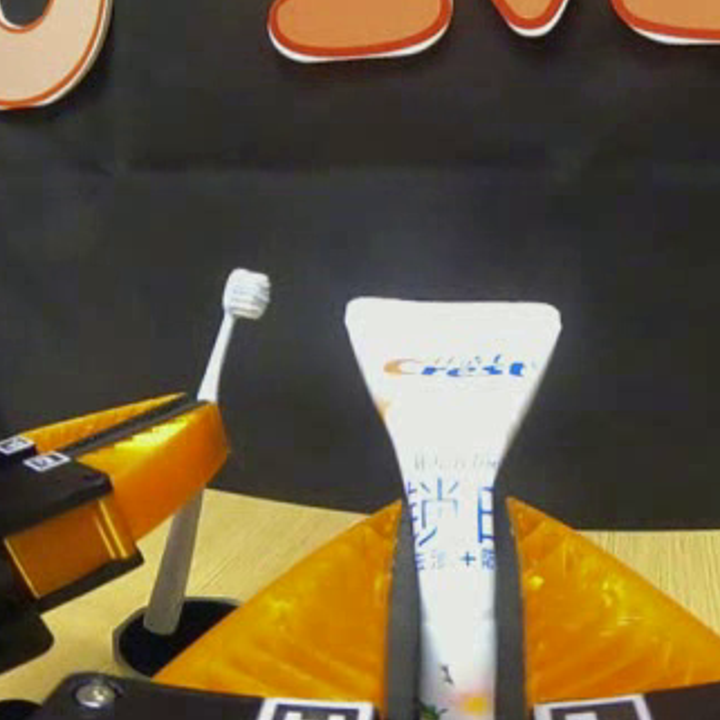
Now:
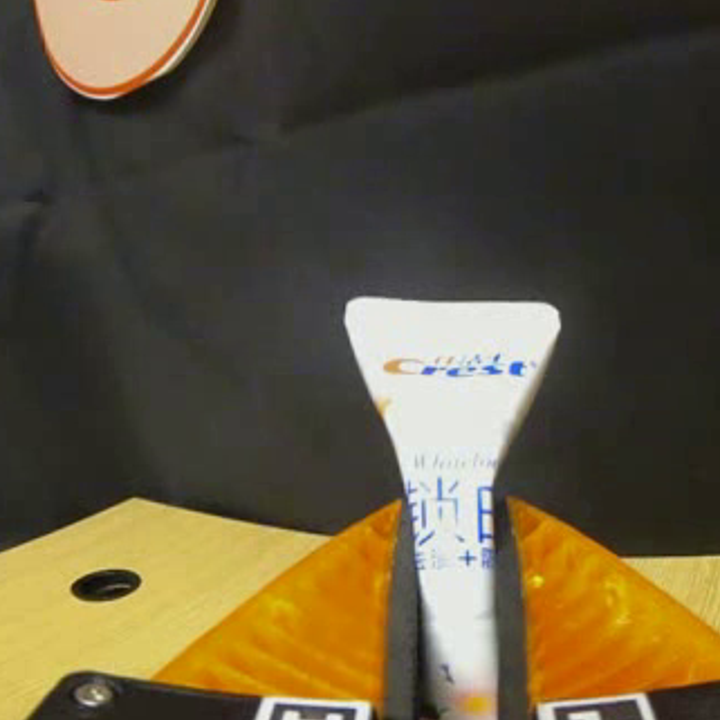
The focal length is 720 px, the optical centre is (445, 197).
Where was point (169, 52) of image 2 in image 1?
[49, 92]
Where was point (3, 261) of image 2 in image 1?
out of view
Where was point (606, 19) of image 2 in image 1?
[356, 146]
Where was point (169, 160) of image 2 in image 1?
[40, 172]
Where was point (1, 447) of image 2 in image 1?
out of view
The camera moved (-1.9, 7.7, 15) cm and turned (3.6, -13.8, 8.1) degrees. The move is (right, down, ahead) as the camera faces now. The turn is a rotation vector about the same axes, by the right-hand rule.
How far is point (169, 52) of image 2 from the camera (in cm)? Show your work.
Match in image 1: (49, 92)
Lens distortion: too large to triangulate
Depth ≈ 42.0 cm
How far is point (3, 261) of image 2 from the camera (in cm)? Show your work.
Match in image 1: out of view, so can't triangulate
Depth ≈ 56.6 cm
